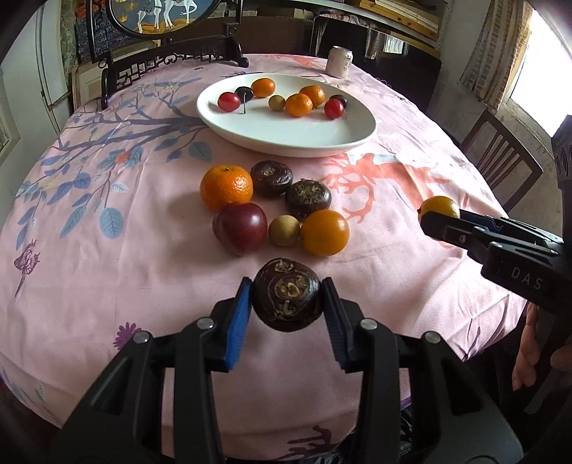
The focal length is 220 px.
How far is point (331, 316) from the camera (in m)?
0.092
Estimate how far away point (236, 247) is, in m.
0.148
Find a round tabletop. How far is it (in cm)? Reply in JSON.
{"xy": [107, 286], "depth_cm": 12.9}
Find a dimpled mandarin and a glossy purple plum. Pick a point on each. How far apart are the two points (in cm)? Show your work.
Dimpled mandarin: pixel (226, 186), depth: about 16.4 cm
Glossy purple plum: pixel (240, 227), depth: about 14.5 cm
Difference in the image plane: about 3.5 cm
Depth difference = 16.4 - 14.5 = 1.9 cm
Distance = sqrt(difference in the image plane^2 + depth difference^2) = sqrt(3.5^2 + 1.9^2) = 4.0 cm
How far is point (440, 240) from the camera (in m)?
0.128
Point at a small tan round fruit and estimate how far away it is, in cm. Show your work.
Location: (283, 230)
Edges: (282, 246), (285, 215)
Size in pixels = sqrt((285 - 282)^2 + (246 - 215)^2) = 31 px
Real size: about 2.4 cm
Distance = focal length * real size / size in pixels = 220 * 2.4 / 31 = 17.0 cm
